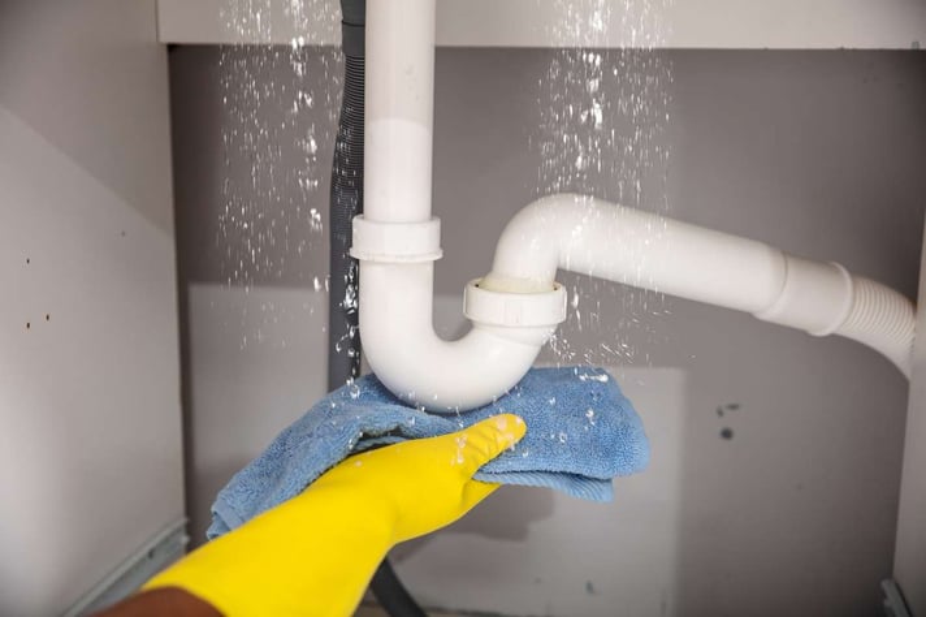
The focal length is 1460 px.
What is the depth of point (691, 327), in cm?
109.0
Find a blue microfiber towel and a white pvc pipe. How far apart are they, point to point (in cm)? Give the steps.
Blue microfiber towel: at (375, 418), depth ≈ 84.6 cm
White pvc pipe: at (700, 270), depth ≈ 93.0 cm
Offset across the image ≈ 22.0 cm
Depth offset = 93.0 − 84.6 = 8.4 cm
Distance = √(offset across the image² + depth offset²) = √(22.0² + 8.4²) = 23.5 cm
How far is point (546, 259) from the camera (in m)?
0.895
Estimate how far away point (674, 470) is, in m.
1.121
